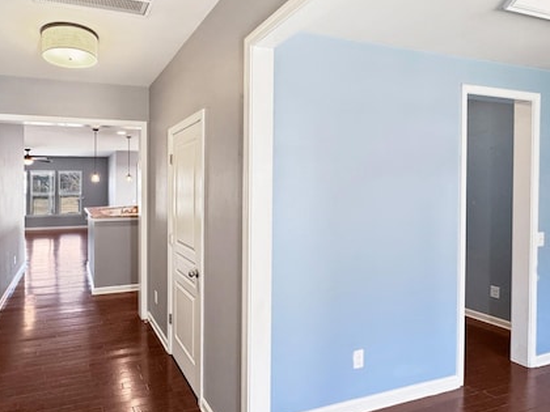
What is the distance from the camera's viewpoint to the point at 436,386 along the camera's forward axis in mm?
2901

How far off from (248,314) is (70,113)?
3.29 m

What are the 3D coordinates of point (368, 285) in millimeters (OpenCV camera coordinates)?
(604, 528, 2632)

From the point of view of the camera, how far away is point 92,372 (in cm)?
310

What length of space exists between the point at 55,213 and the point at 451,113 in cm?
1321

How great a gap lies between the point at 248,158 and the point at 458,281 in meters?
1.97

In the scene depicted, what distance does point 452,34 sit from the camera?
2.59 metres

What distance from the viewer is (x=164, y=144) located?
12.0 ft

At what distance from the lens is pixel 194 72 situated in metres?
2.82

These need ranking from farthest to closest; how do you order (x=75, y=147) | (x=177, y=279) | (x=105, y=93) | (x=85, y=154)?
(x=85, y=154), (x=75, y=147), (x=105, y=93), (x=177, y=279)

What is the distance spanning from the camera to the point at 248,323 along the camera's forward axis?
1.93m

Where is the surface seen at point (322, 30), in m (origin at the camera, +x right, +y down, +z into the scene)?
(0.27, -1.03, 2.40)

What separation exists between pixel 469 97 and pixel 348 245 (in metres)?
1.61

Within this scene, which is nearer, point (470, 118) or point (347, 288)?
point (347, 288)

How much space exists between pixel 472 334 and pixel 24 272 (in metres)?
6.84

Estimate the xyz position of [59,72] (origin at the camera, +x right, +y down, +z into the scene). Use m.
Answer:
(-2.12, -1.30, 3.76)

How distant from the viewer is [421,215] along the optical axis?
2828 mm

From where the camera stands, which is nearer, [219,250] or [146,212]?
[219,250]

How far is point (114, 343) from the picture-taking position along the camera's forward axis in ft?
12.2

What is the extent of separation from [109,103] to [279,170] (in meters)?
2.76

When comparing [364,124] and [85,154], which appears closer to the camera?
[364,124]

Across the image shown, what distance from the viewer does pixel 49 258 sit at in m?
7.97

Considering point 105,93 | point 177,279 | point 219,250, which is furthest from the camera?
point 105,93
